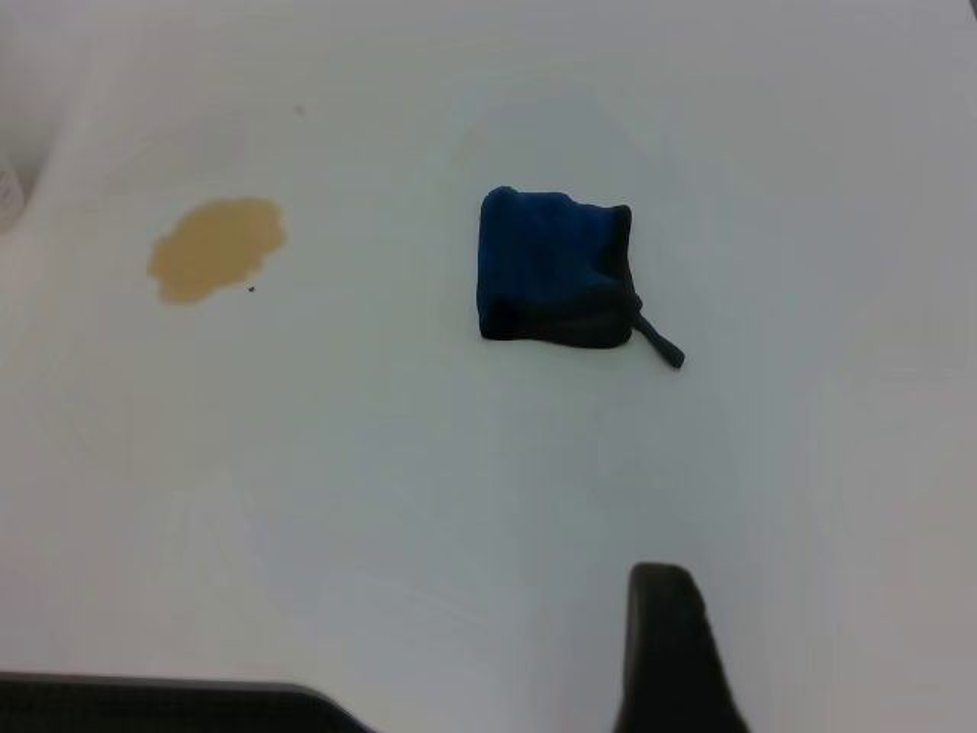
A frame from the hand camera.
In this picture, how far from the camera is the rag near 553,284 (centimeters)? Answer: approx. 57.0 centimeters
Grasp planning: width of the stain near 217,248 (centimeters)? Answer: approx. 9.1 centimeters
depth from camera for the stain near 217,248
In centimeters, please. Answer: approx. 61.6 centimeters
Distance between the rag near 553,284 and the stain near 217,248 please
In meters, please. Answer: approx. 0.225 meters
